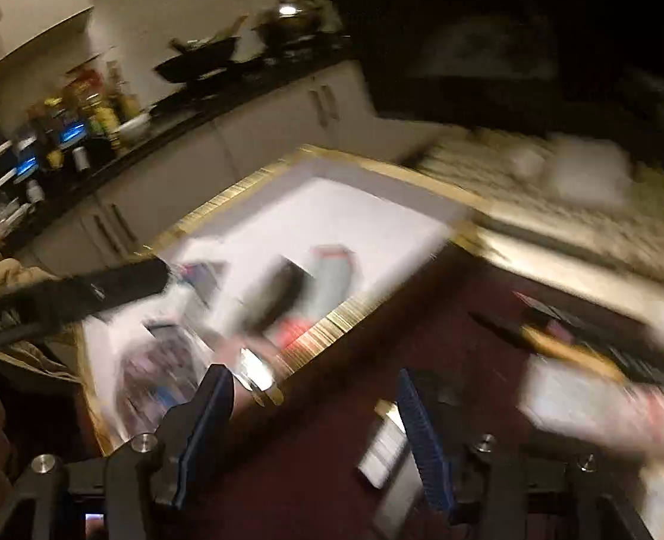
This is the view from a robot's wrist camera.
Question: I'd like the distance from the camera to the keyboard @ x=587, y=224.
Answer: 22.6cm

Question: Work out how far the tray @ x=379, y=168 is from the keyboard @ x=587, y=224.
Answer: 19.3cm

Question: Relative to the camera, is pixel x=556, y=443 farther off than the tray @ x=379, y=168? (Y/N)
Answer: N

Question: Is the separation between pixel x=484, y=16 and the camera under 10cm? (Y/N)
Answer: N

